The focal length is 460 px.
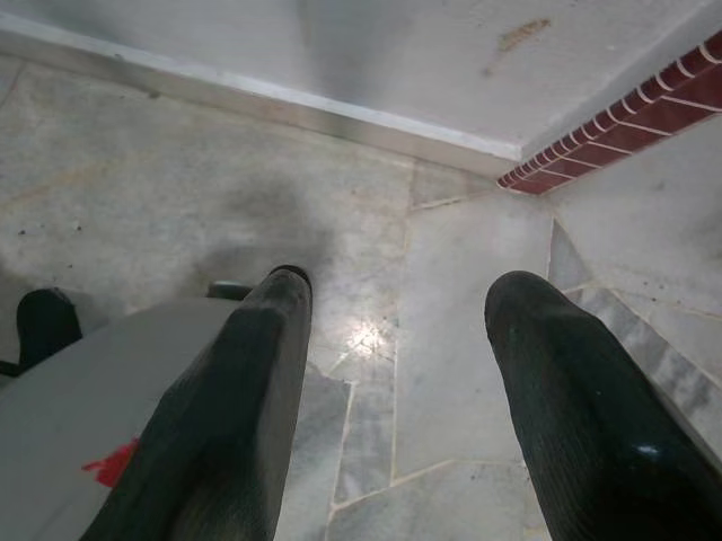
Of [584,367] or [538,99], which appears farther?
[538,99]

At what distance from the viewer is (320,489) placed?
0.63 meters

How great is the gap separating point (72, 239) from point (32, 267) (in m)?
0.06

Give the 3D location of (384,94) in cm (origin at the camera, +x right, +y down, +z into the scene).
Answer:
(2.4, -19.1, 51.2)

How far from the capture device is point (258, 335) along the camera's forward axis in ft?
0.23

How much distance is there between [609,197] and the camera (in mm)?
662

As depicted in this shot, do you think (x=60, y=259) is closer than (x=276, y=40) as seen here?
No

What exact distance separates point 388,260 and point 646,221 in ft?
1.25

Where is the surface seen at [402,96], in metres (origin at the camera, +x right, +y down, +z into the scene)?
(0.044, -0.186, 0.506)

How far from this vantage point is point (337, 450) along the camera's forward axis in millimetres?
635

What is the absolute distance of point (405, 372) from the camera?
64.4cm

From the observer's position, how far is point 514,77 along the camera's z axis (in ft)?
1.38

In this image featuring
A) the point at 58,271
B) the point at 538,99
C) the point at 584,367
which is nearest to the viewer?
the point at 584,367

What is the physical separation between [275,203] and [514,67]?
0.36 metres

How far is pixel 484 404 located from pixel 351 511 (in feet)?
0.78

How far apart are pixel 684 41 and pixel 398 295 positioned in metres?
0.42

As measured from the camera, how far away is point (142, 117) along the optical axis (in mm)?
633

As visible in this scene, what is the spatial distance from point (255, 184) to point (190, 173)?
0.09m

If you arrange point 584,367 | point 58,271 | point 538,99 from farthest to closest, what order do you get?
point 58,271
point 538,99
point 584,367

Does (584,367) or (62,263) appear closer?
(584,367)

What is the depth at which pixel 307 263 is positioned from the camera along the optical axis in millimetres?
641

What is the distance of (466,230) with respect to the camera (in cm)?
65.1

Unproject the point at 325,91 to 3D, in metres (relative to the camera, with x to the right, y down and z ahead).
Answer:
(-0.043, -0.204, 0.540)
